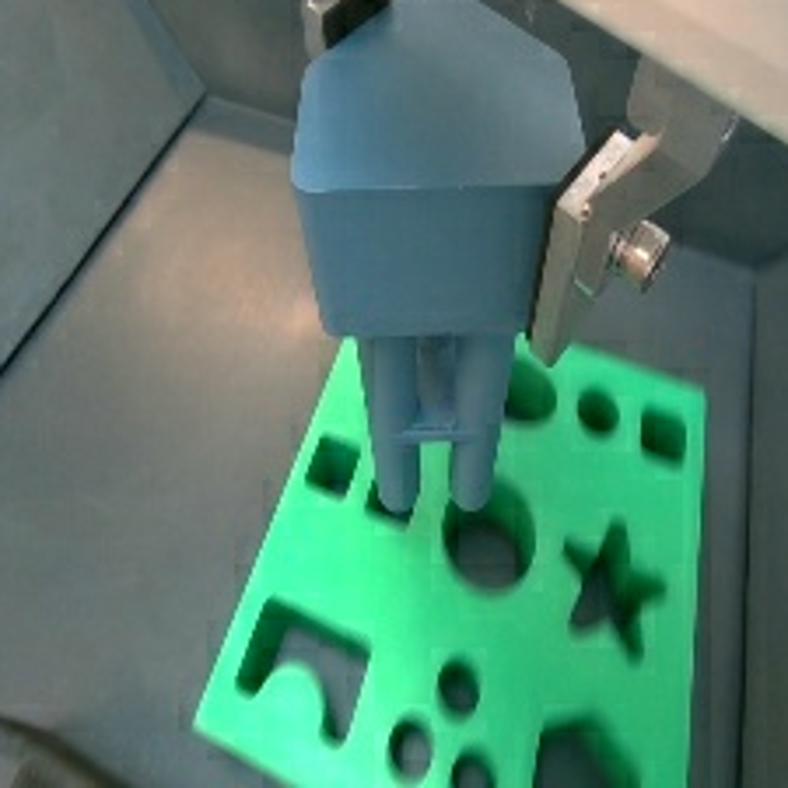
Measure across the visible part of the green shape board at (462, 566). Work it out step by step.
True span ≈ 24.0 cm
Edges: (258, 561), (696, 573)
Span in the image = √((696 - 258)² + (573 - 561)²) = 438 px
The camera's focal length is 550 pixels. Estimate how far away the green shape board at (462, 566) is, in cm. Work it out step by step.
Depth = focal length · true span / span in the image = 550 · 24.0 / 438 = 30.1 cm
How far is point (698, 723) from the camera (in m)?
0.308
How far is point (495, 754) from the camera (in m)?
0.260
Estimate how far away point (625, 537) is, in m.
0.309
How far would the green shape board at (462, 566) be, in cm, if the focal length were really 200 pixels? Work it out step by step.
Depth = focal length · true span / span in the image = 200 · 24.0 / 438 = 11.0 cm
